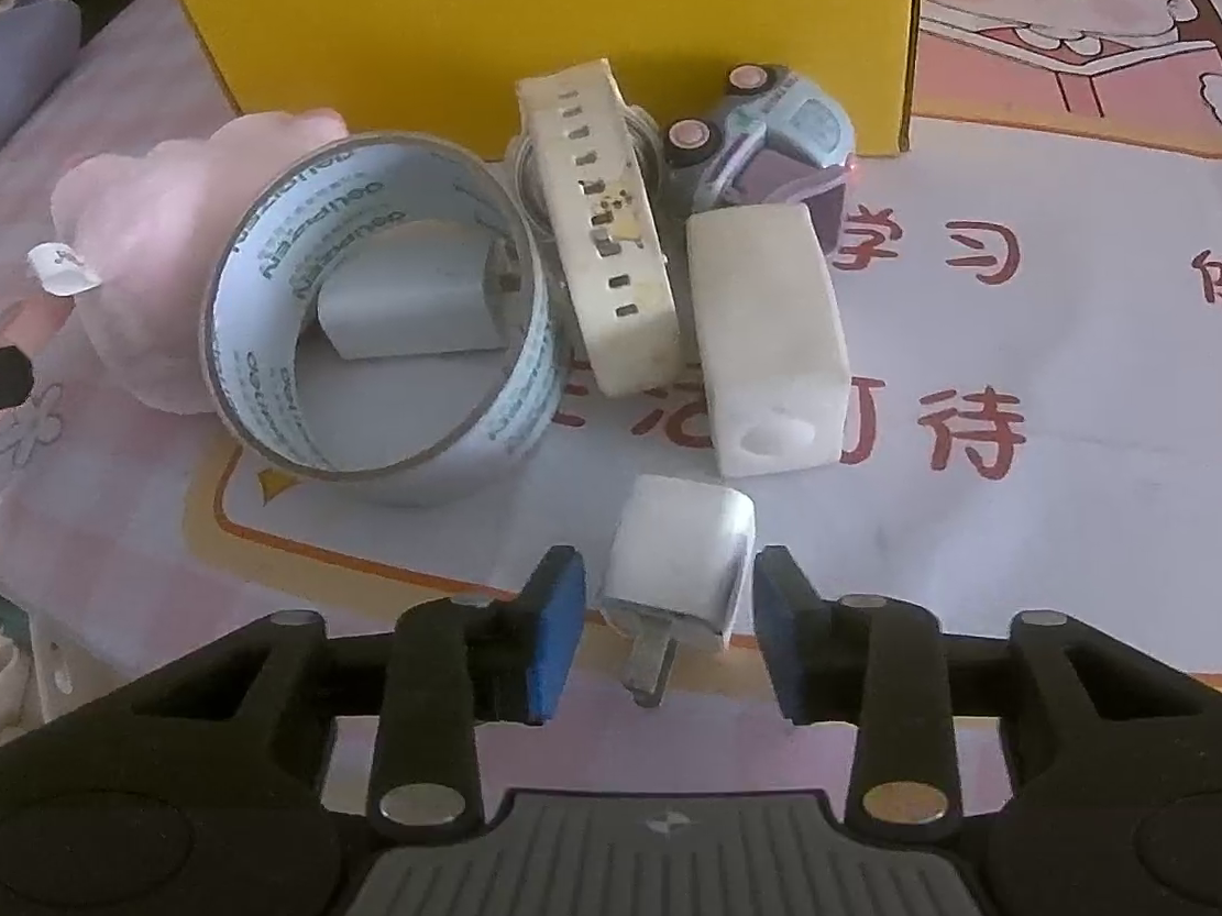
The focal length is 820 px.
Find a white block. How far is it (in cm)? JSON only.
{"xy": [768, 332], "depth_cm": 16.7}
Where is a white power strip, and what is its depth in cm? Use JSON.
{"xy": [603, 233], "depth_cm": 16.8}
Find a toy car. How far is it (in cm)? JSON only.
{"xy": [779, 140], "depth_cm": 20.5}
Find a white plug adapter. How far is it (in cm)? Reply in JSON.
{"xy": [680, 558], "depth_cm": 14.0}
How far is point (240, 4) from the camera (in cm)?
23.1
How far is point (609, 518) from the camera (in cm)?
19.1
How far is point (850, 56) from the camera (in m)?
0.217
